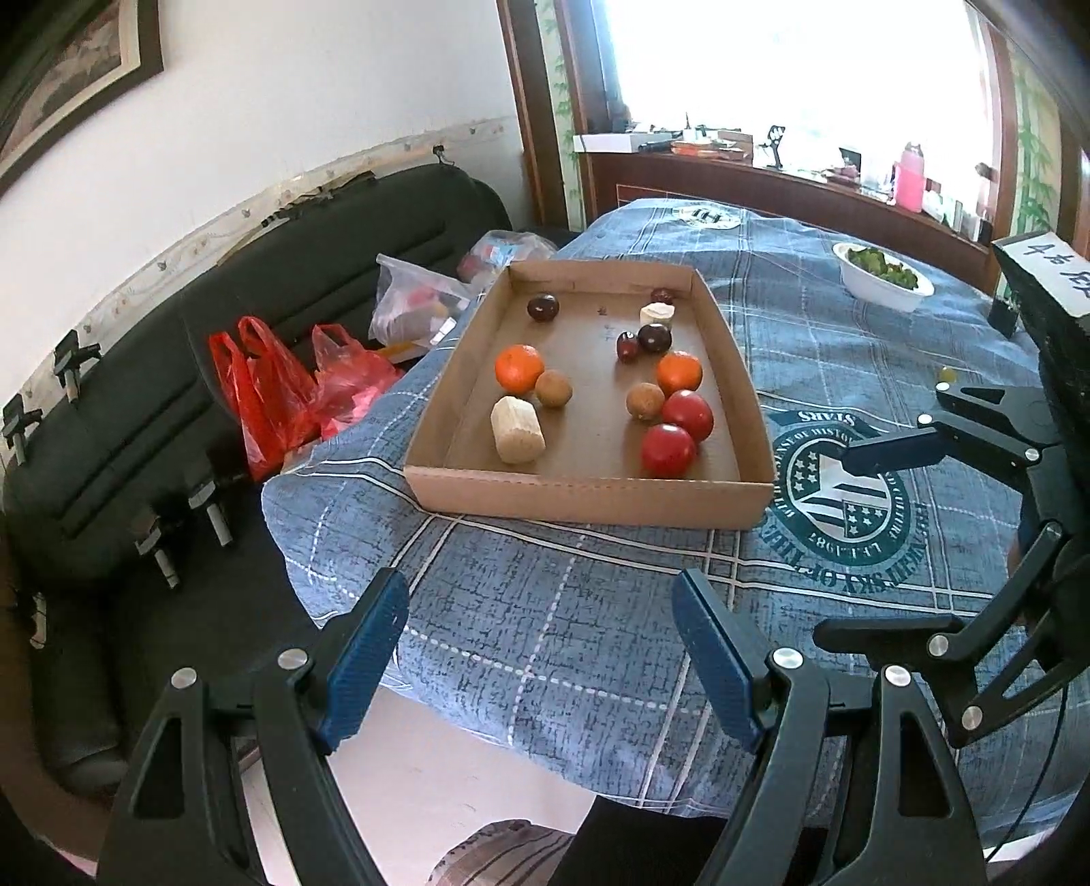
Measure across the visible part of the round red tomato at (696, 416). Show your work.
True span ~ 3.4 cm
Edge pixels: (667, 398), (713, 427)
Apparent span = sqrt((713 - 667)**2 + (427 - 398)**2) = 54 px
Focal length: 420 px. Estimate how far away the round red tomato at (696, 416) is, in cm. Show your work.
Depth = focal length * true span / apparent span = 420 * 3.4 / 54 = 26.4 cm
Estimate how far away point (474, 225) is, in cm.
116.2
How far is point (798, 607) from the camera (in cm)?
17.3
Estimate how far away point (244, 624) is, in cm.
56.9
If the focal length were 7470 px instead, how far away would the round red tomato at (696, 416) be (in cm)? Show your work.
Depth = focal length * true span / apparent span = 7470 * 3.4 / 54 = 470.3 cm
